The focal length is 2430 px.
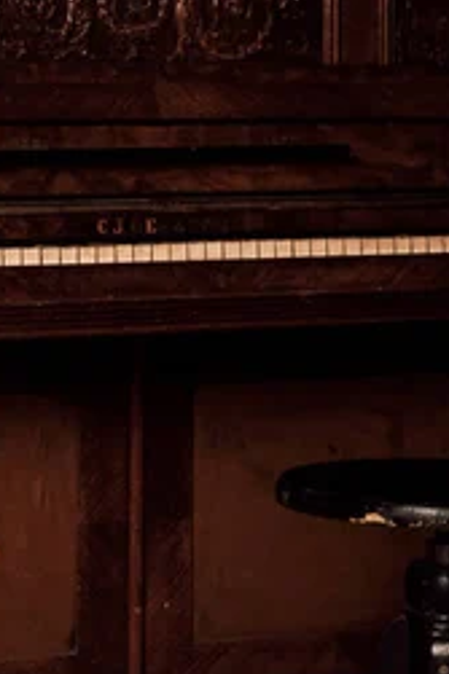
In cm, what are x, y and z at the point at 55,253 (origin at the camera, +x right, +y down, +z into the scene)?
(-26, -13, 366)

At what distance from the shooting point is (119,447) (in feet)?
13.7

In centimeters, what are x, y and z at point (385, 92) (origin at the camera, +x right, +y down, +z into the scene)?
(28, -42, 419)

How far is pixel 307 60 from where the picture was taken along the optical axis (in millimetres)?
4343

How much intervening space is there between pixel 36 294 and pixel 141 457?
62 cm

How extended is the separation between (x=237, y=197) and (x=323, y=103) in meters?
0.26

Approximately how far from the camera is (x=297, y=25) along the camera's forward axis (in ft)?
14.2

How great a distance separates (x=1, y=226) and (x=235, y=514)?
0.83 m

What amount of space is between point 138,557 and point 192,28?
92 cm

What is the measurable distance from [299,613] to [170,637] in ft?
0.82

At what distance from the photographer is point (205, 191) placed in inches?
157

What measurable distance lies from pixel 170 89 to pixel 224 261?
17.9 inches

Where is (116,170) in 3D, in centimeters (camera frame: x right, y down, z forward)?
(-18, -27, 396)

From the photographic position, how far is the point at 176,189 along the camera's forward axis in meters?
3.97

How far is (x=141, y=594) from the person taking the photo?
13.8 feet

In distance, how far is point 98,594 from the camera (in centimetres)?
419

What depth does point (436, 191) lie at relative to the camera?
13.7 ft

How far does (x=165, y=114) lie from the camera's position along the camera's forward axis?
406 cm
